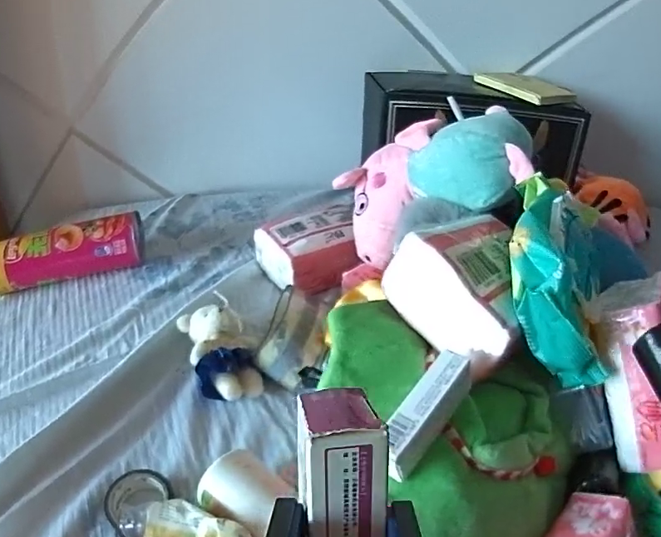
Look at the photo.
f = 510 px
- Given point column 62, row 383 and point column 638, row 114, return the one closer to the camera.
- That's point column 62, row 383.
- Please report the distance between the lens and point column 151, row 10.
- About 598 millimeters from the camera.
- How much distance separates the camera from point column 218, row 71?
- I'd say 662 millimeters.
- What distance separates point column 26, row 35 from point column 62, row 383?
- Just about 503 millimeters.
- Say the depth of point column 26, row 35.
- Estimated at 581 millimeters.
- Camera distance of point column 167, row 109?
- Approximately 684 millimeters.
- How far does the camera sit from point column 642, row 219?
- The camera is 624 millimeters from point column 642, row 219.
